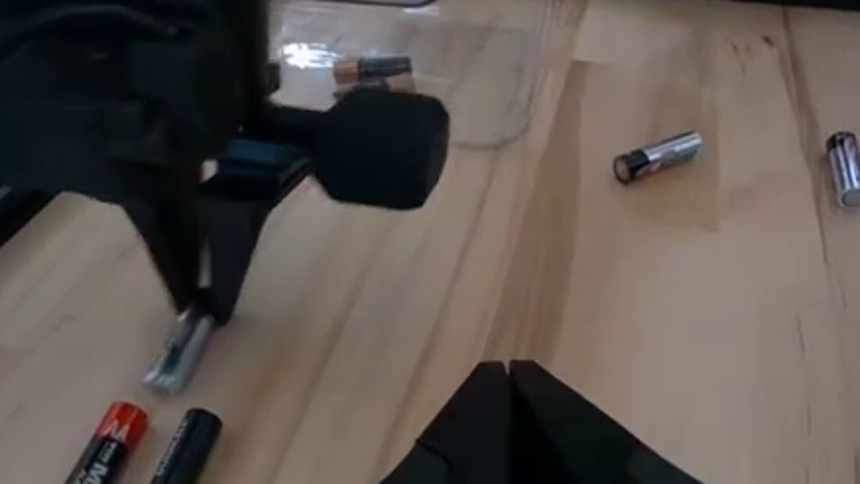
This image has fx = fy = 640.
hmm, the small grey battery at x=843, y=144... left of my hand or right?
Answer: right
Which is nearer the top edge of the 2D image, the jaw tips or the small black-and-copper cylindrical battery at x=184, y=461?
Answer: the jaw tips
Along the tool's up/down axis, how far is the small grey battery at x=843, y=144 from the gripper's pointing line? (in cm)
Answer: up 0.9 centimeters
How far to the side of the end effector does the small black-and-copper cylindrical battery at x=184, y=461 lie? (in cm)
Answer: left 9.9 centimeters
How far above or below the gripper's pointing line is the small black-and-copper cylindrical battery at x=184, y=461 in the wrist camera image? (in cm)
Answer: down 7.8 centimeters
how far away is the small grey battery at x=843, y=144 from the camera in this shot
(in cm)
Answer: 33.0 centimeters
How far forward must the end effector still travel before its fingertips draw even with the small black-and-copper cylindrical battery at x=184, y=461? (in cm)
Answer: 8.6 centimeters
